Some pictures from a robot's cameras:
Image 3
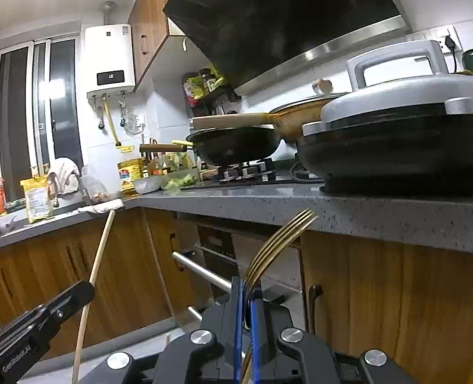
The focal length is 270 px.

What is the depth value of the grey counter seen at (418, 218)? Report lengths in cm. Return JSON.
{"value_cm": 20}
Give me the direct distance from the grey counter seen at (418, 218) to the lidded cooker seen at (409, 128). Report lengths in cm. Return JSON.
{"value_cm": 8}
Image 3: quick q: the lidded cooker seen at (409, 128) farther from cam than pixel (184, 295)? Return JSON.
{"value": false}
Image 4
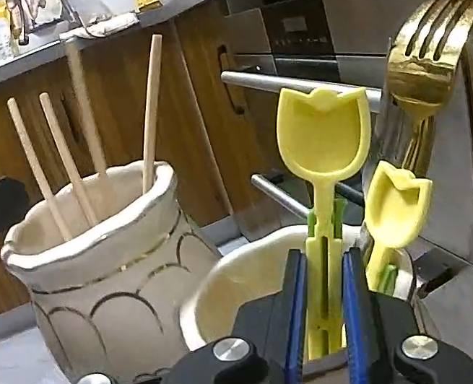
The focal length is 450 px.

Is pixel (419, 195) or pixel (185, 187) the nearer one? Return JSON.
{"value": "pixel (419, 195)"}
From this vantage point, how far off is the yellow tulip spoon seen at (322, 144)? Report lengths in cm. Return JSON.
{"value_cm": 13}
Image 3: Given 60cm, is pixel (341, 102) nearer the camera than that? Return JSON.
{"value": true}
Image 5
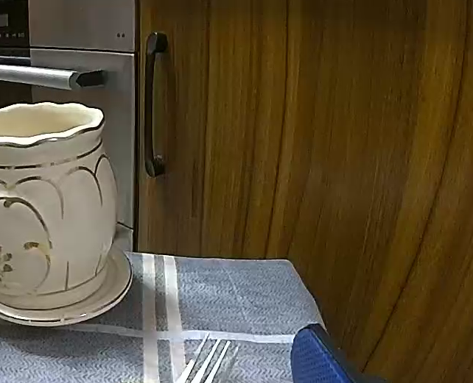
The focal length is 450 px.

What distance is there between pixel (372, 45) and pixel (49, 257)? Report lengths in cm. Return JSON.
{"value_cm": 28}
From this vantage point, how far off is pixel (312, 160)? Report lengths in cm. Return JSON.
{"value_cm": 39}
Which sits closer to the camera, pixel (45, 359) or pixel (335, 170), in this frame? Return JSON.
{"value": "pixel (45, 359)"}
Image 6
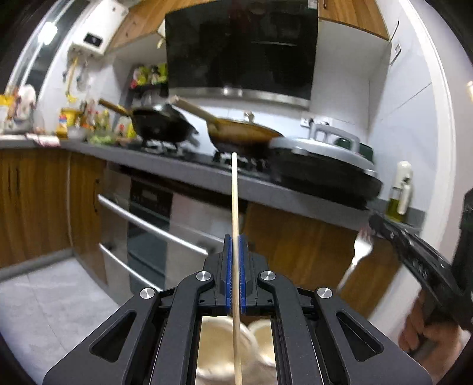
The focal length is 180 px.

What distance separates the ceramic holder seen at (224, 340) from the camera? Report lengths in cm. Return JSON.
{"value_cm": 16}
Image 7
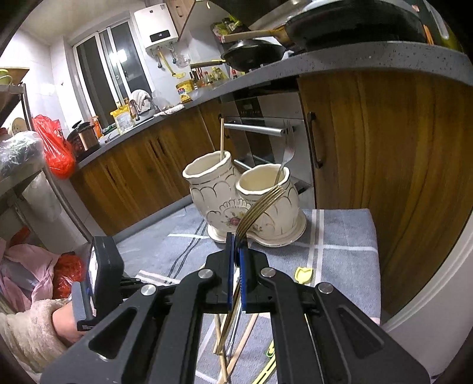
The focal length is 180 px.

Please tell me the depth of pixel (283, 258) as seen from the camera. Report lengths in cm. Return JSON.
{"value_cm": 27}
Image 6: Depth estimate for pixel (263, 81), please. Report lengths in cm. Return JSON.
{"value_cm": 80}
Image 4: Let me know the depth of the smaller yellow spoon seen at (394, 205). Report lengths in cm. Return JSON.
{"value_cm": 13}
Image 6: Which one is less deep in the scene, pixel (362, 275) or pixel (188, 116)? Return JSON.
{"value": "pixel (362, 275)"}
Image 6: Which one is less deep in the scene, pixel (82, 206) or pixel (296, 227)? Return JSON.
{"value": "pixel (296, 227)"}
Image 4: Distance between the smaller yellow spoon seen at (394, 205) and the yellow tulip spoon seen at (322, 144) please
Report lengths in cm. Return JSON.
{"value_cm": 3}
